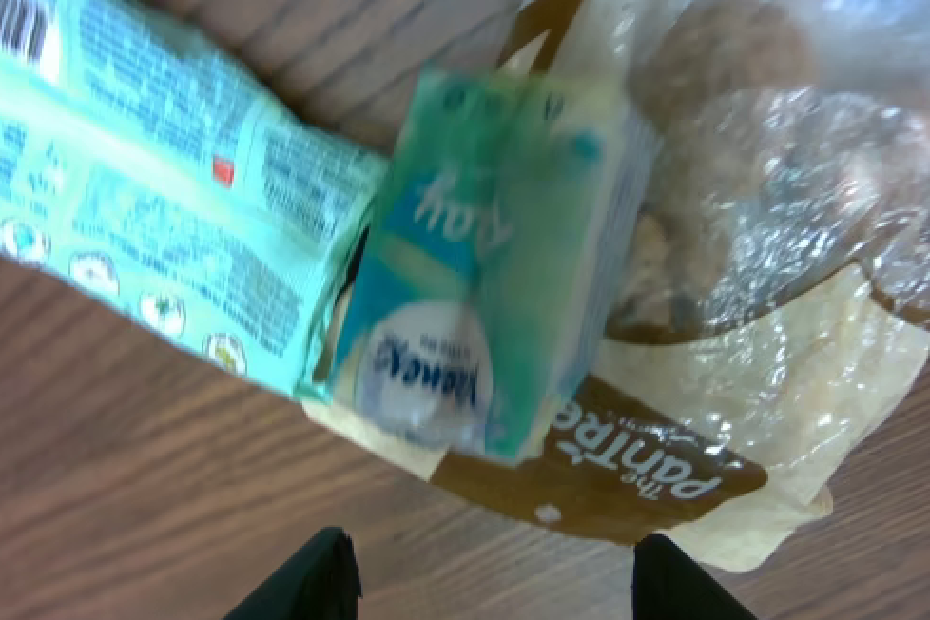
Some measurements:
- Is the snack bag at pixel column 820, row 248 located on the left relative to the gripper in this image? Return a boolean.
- false
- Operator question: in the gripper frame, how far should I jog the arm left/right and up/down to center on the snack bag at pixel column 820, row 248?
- Go 2.7 in right and 1.3 in up.
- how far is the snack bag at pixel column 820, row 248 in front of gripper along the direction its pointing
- 2.3 in more.
